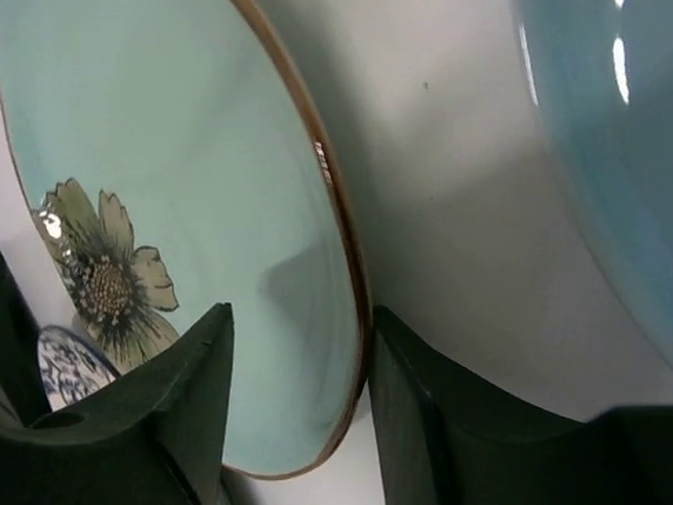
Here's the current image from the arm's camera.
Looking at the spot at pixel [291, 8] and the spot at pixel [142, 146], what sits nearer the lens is the spot at pixel [291, 8].
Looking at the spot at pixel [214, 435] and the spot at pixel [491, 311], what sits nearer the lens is the spot at pixel [214, 435].
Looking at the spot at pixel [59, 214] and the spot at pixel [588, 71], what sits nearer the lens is the spot at pixel [588, 71].
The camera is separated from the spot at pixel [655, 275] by 0.09 m.
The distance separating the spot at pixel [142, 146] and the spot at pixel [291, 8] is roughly 0.08 m.
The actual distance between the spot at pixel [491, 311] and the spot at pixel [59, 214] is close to 0.19 m.
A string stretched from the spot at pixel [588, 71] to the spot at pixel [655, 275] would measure 0.04 m.
